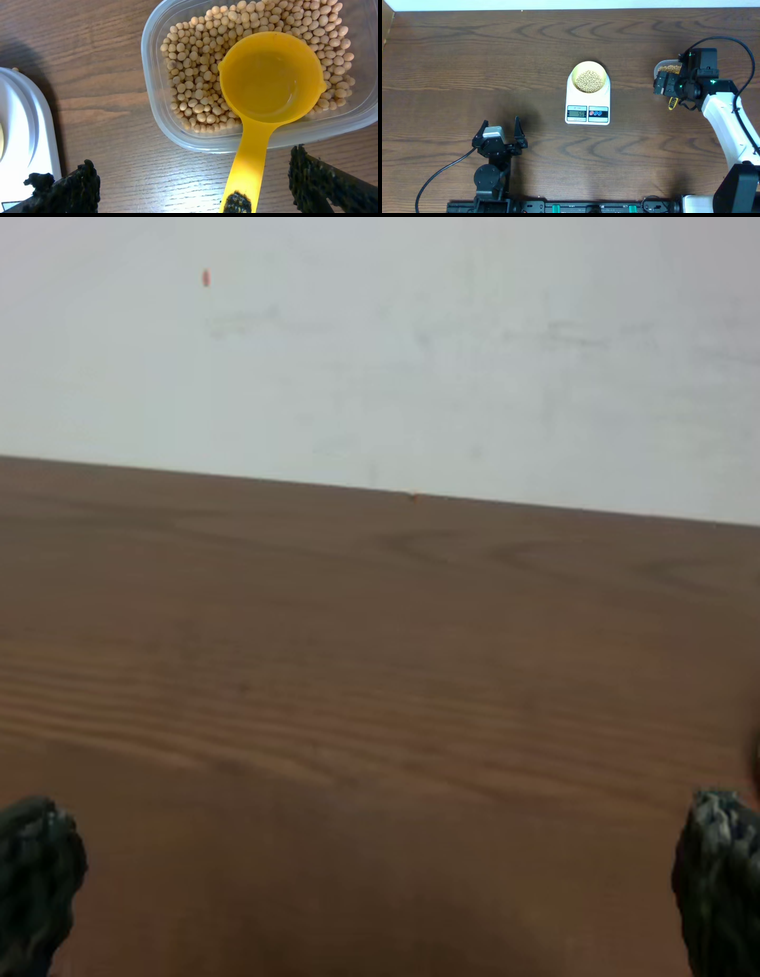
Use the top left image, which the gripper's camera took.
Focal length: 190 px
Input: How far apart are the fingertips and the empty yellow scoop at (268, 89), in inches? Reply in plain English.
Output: Straight-line range from the fingertips to the empty yellow scoop at (268, 89): 4 in.
